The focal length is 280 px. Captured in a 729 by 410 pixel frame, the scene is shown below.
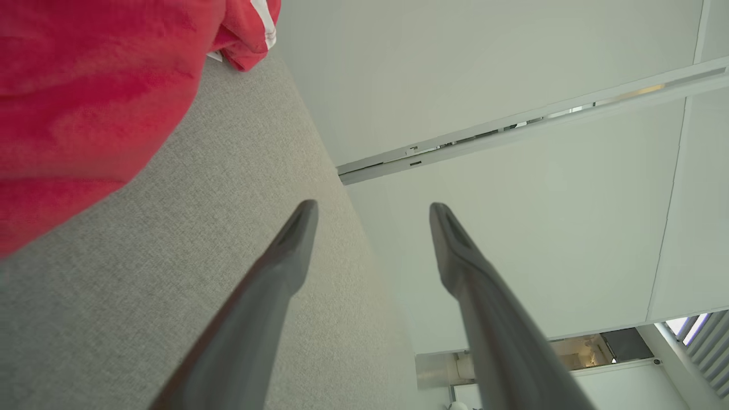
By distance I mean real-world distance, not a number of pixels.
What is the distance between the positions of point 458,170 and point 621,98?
449 millimetres

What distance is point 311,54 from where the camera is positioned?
2.353 feet

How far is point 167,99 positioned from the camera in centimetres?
11.4

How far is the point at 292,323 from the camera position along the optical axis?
0.257 meters

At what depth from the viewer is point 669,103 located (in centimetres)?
69.7

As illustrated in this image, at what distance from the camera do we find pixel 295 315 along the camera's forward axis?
26.6 centimetres

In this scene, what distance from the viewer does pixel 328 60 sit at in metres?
0.723

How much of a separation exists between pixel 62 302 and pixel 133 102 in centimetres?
9.9

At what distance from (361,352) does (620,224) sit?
3.286 feet

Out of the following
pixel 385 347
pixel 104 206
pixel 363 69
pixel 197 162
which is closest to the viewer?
pixel 104 206

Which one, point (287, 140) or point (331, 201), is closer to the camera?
point (287, 140)

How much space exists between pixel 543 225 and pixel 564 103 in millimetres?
404

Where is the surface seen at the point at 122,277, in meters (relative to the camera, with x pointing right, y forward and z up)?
(-0.128, 0.140, -0.044)

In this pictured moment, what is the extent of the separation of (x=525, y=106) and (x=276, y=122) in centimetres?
70.1

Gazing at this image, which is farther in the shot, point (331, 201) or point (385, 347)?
point (385, 347)

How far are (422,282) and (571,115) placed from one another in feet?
2.505

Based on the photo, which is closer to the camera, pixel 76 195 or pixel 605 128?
pixel 76 195

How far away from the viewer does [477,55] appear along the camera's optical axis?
68.7 cm

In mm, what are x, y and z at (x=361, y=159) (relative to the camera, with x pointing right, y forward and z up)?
(-9, 874, 112)

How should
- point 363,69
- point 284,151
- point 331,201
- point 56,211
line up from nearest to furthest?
1. point 56,211
2. point 284,151
3. point 331,201
4. point 363,69

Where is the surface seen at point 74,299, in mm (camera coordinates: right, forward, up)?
(-135, 121, -49)

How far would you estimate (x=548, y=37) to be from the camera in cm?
64.7

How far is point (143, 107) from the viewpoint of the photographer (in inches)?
4.19
